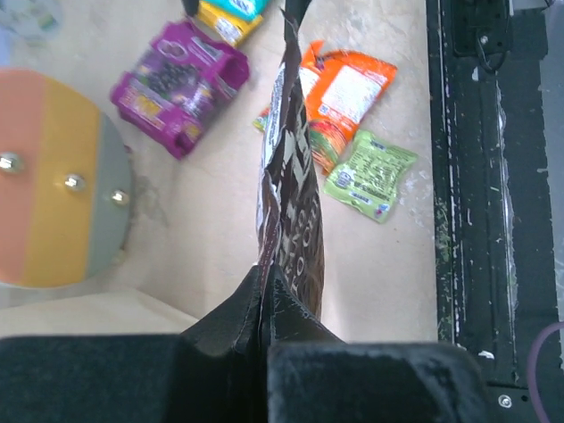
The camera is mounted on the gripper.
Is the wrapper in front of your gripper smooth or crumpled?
The wrapper is crumpled.
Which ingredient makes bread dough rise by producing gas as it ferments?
Yeast
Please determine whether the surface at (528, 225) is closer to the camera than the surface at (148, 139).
Yes.
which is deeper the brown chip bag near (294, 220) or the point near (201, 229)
The point near (201, 229).
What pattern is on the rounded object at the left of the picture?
Wide coloured stripes
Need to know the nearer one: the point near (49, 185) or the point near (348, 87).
The point near (49, 185).
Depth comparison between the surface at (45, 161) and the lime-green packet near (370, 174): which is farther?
The lime-green packet near (370, 174).
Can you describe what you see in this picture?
My dark gripper is holding a crumpled, shiny dark wrapper above a pale surface scattered with colourful packets, beside a rounded object with coloured stripes.
